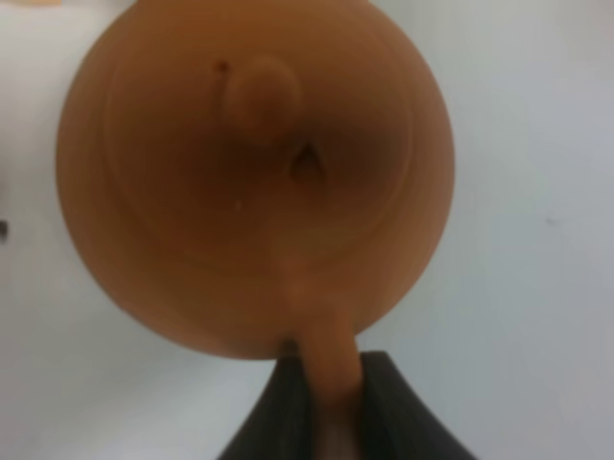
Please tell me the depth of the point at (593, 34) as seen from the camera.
Somewhere near 28.7 cm.
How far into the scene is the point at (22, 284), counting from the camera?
That's 18.3 cm.
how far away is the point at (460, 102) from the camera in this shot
That's 31.2 cm.
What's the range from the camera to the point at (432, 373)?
Depth: 34.4 cm.
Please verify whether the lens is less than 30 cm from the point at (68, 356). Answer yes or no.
yes
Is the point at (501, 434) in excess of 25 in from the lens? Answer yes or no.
no
